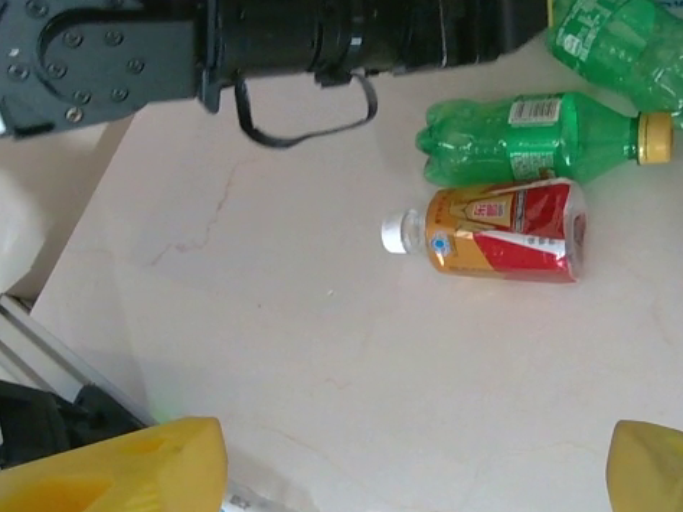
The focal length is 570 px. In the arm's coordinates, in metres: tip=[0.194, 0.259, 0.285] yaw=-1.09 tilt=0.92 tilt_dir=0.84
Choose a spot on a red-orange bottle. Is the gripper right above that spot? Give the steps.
Red-orange bottle: pixel (506, 231)
Where the gripper would land: (615, 460)
Offset right in the image ≈ -0.040 m
Offset up in the image ≈ 0.127 m
Image right, in the arm's axes = (cos(yaw), sin(yaw)) = (cos(-1.09), sin(-1.09)) = (0.462, -0.887)
Image up, in the arm's axes = (-sin(yaw), cos(yaw)) = (0.887, 0.462)
Move = offset right * image right + offset up * image up = -0.040 * (0.462, -0.887) + 0.127 * (0.887, 0.462) = (0.094, 0.094) m
Goal = tip + move = (0.194, 0.259) + (0.094, 0.094) = (0.288, 0.353) m
Distance to move = sqrt(0.094^2 + 0.094^2) = 0.133 m
Lined up (within 0.02 m)? 0.133 >= 0.02, so no
